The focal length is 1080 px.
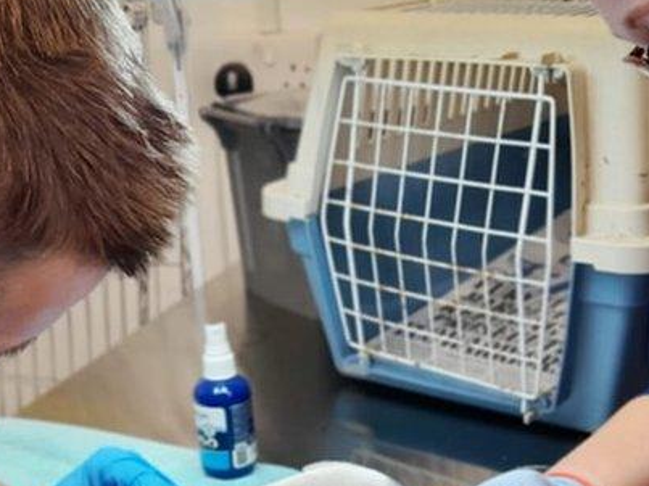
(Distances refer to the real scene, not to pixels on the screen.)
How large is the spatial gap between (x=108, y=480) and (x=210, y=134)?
1.19 meters

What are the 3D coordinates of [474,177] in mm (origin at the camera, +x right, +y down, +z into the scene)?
(175, -76, 1285)

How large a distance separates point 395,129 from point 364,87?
0.12m

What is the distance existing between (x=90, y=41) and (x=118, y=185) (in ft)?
0.32

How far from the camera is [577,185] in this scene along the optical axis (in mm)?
1094

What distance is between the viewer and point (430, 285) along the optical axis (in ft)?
4.24

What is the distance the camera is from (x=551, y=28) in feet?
3.61

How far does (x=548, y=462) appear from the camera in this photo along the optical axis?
3.80ft

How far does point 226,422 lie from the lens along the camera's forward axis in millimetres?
1125

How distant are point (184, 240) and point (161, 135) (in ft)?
3.16

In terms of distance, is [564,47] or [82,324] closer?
[564,47]

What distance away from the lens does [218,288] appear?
5.99 feet

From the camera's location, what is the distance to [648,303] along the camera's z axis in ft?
3.71

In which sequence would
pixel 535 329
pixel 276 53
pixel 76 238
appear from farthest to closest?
pixel 276 53, pixel 535 329, pixel 76 238

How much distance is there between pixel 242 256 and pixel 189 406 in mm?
417

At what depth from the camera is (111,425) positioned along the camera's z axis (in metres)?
1.30

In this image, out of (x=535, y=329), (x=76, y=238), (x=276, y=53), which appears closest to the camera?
(x=76, y=238)

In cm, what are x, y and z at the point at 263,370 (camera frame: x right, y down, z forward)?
(-8, 17, 144)

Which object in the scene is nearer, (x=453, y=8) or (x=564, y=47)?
(x=564, y=47)

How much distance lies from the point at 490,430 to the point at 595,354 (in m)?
0.17

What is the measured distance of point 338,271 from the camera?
1342 millimetres

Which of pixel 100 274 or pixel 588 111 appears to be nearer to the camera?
pixel 100 274

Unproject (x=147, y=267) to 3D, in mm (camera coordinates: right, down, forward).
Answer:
(-133, 19, 804)
